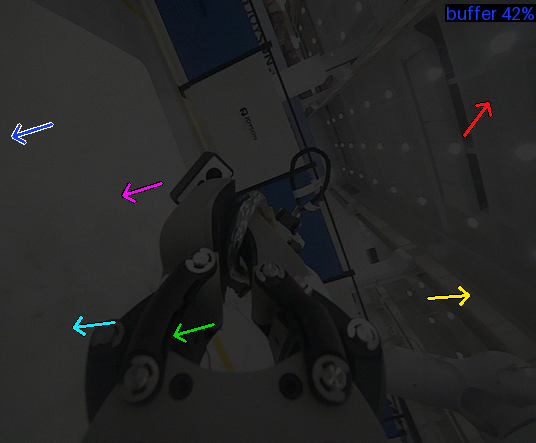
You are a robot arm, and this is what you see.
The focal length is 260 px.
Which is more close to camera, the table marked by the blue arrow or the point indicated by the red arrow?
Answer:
the table marked by the blue arrow
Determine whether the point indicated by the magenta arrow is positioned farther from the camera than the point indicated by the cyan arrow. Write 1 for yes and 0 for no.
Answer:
1
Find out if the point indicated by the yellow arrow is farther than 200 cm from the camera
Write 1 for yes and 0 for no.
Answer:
1
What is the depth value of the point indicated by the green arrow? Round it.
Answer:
7 cm
